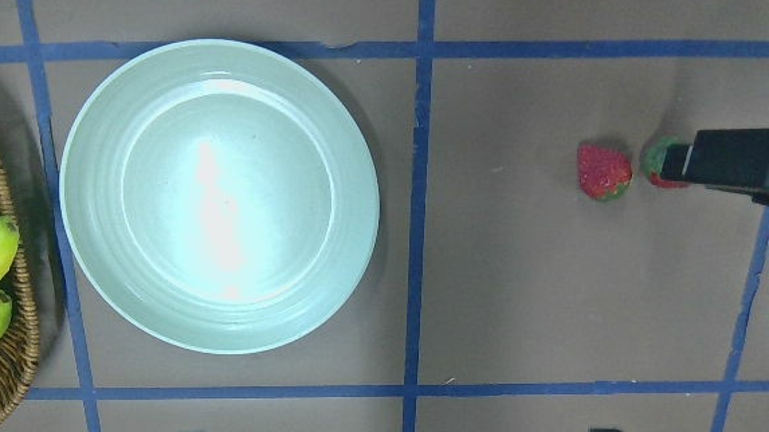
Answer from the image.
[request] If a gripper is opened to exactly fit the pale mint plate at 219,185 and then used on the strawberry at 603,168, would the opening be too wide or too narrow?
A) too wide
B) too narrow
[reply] A
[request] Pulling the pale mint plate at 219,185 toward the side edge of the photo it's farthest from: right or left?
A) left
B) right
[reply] B
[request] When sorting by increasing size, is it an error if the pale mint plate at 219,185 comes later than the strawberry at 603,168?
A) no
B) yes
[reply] A
